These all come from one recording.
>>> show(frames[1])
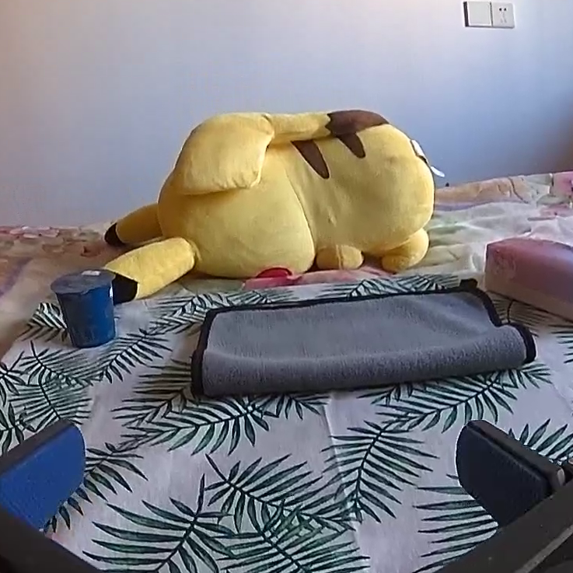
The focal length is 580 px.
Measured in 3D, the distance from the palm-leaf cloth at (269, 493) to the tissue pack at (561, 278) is 38.0 centimetres.
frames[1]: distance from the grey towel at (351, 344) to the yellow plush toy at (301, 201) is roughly 30.3 centimetres
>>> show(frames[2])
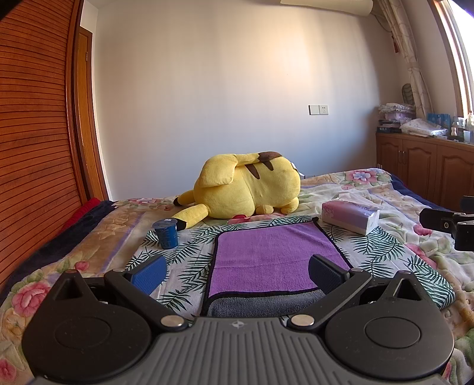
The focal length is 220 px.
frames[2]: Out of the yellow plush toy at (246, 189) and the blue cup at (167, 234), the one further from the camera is the yellow plush toy.
